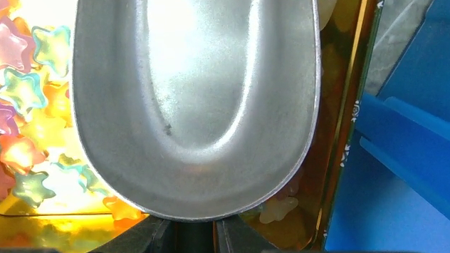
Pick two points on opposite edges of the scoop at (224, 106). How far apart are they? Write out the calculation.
True span ≈ 8.2 cm
Edges: (73, 106), (317, 106)
Span in pixels = 317 − 73 = 244 px
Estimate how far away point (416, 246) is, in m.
0.100
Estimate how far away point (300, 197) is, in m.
0.151
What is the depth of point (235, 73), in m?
0.127
